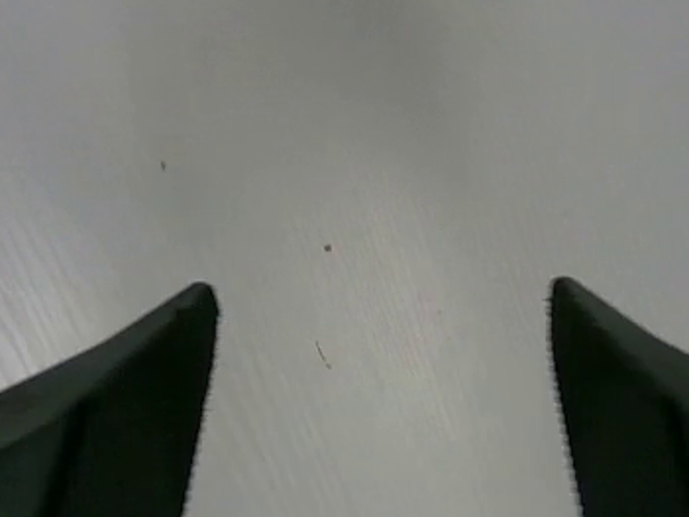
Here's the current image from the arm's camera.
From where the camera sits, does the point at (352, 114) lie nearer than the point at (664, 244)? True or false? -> True
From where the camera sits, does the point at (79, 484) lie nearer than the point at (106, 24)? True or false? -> True
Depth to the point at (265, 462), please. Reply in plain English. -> It's 0.315 m away.
